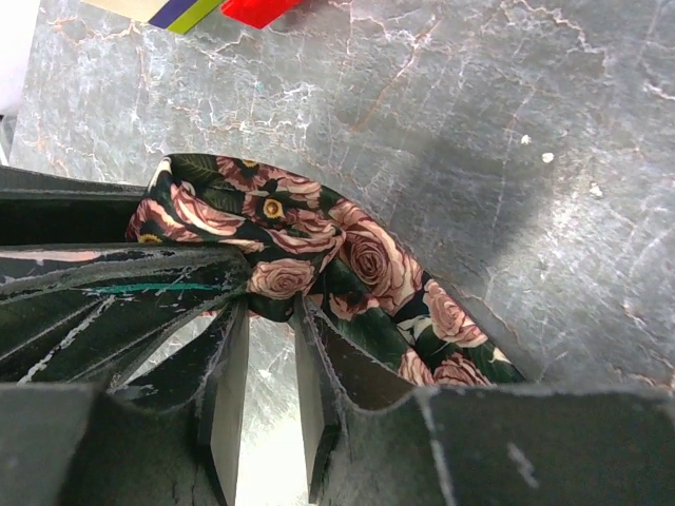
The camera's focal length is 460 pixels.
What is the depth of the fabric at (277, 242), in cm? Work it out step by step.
Actual size: about 10.4 cm
Edge pixels: (152, 180), (506, 357)
Size in pixels = sqrt((506 - 152)^2 + (357 - 180)^2) = 396 px
Depth = focal length * actual size / size in pixels = 460 * 10.4 / 396 = 12.1 cm
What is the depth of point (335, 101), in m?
0.161
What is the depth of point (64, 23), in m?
0.337
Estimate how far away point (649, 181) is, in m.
0.100
